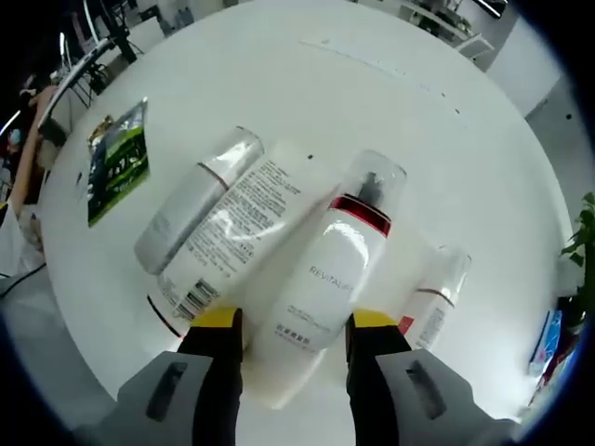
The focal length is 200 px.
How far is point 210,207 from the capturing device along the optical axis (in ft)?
0.399

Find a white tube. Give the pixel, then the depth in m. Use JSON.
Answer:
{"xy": [237, 231], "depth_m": 0.118}

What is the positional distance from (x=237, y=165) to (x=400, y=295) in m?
0.152

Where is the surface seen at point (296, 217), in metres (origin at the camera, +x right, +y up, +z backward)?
(0.001, 0.004, -0.131)

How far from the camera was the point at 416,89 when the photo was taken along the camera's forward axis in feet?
0.608

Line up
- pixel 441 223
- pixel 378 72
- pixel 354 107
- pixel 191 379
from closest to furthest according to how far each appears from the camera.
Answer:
pixel 191 379, pixel 441 223, pixel 354 107, pixel 378 72

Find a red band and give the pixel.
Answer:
[363, 212]

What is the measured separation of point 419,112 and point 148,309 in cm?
34.4

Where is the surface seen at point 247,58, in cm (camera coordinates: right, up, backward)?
(-6.5, 23.3, -19.8)

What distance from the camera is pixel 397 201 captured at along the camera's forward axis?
142mm

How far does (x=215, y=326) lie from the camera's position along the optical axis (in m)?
0.082

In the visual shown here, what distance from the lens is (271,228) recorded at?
0.410ft

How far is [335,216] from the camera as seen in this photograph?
10.4 cm

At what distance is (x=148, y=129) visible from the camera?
16.8 centimetres

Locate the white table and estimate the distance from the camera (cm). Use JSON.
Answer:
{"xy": [446, 121], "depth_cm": 17.2}

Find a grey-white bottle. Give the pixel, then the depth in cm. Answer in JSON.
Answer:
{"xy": [191, 204], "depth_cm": 11.8}

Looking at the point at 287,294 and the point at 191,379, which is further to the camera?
the point at 287,294

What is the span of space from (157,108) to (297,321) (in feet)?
0.925

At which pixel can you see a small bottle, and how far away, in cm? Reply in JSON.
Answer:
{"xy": [436, 293], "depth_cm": 10.0}

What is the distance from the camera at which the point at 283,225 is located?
0.128m

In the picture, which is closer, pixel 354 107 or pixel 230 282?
pixel 230 282

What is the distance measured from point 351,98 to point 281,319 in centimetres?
21.0
